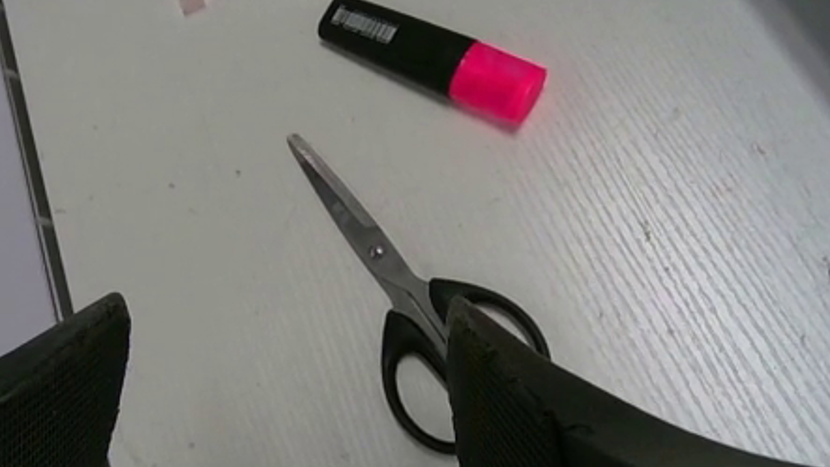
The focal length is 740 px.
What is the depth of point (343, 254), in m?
0.317
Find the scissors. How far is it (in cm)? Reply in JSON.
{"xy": [416, 325], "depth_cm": 29.5}
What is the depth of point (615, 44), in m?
0.304
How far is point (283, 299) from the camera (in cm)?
32.1
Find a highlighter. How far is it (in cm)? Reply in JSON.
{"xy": [488, 81], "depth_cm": 30.1}
